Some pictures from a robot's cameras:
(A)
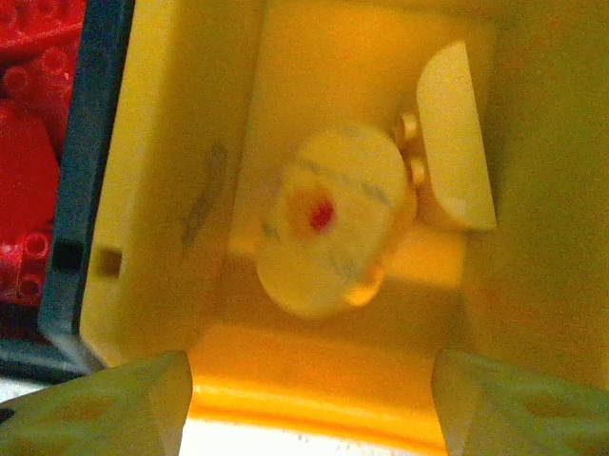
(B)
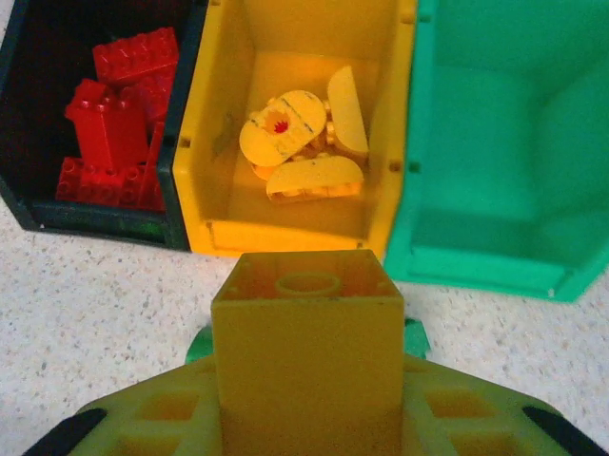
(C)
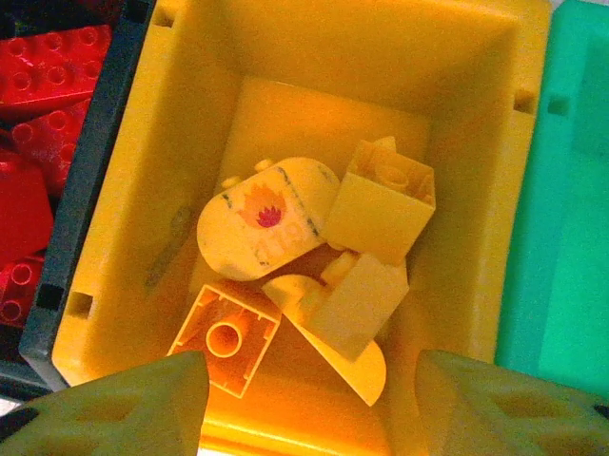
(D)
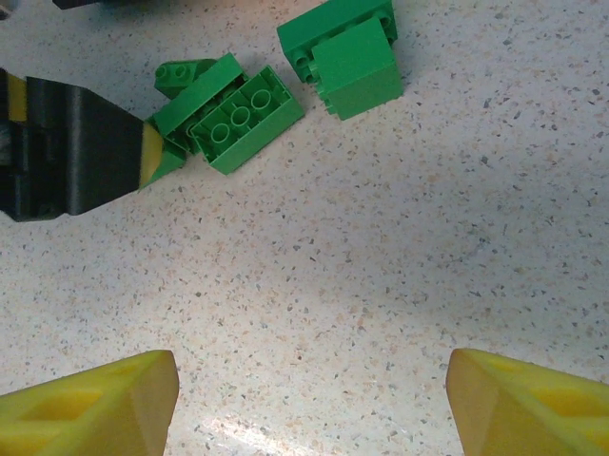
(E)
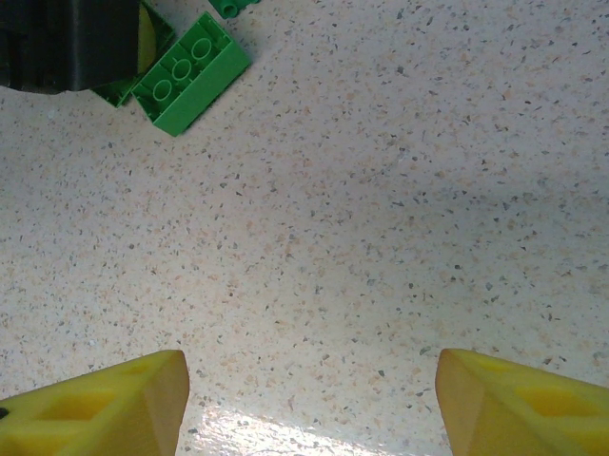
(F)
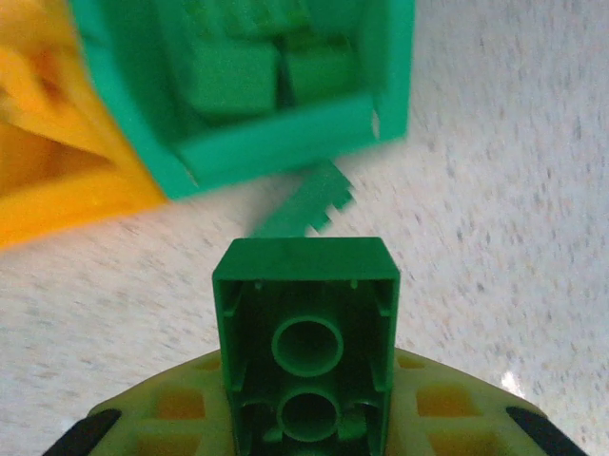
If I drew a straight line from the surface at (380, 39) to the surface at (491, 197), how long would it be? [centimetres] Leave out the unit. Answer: 11.1
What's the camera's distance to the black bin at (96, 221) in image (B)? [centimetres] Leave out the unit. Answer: 24.1
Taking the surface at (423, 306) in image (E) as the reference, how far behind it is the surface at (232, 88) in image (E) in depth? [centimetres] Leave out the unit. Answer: 5.8
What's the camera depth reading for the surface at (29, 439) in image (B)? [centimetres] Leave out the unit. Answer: 25.9
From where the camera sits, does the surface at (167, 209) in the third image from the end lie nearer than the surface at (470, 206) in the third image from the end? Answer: No
